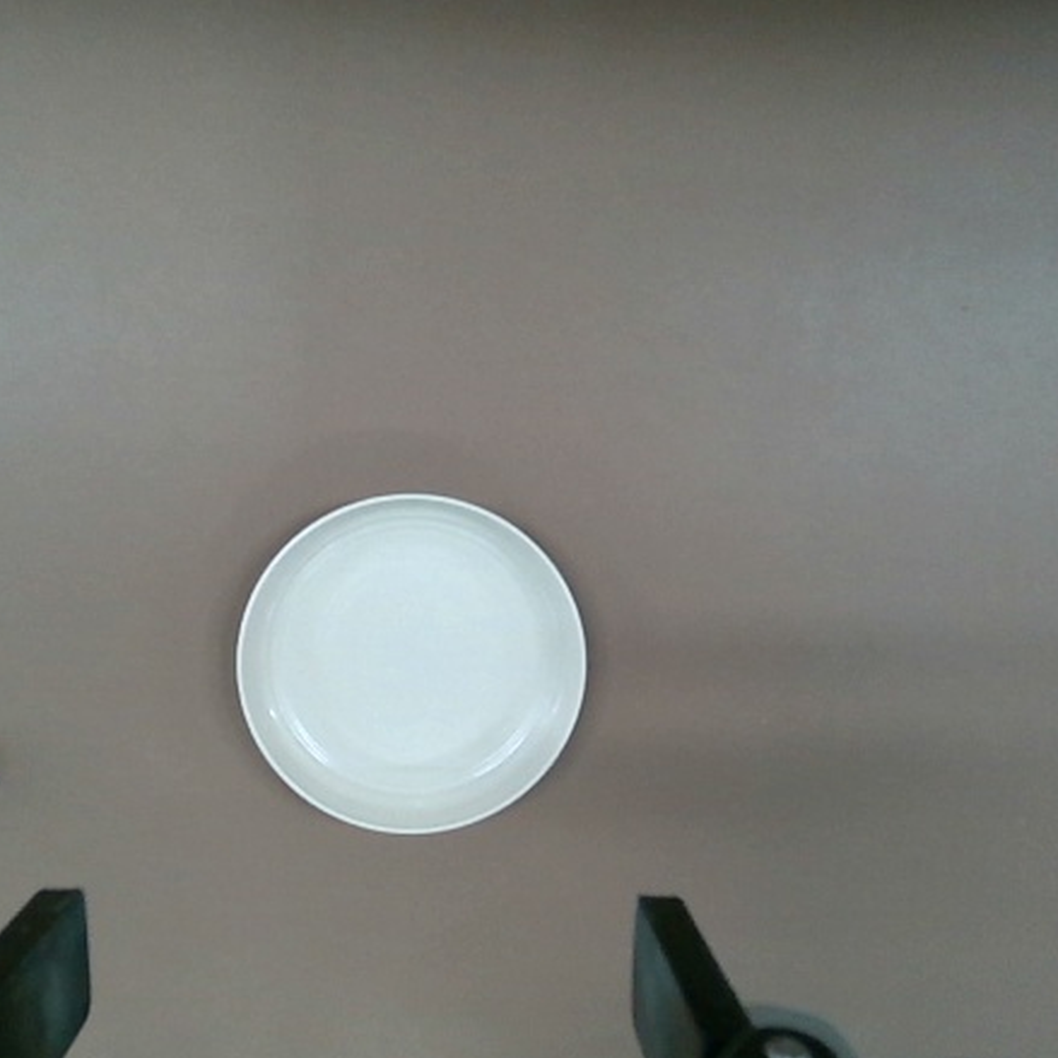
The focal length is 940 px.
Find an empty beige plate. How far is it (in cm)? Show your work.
Pixel: (408, 663)
Opposite edges: (237, 665), (586, 665)
Size in pixels = 586 - 237 = 349 px
True size ≈ 19.9 cm
Depth = focal length · true size / size in pixels = 940 · 19.9 / 349 = 53.6 cm
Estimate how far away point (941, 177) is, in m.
0.517
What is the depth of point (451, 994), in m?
0.586
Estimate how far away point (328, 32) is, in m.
0.500
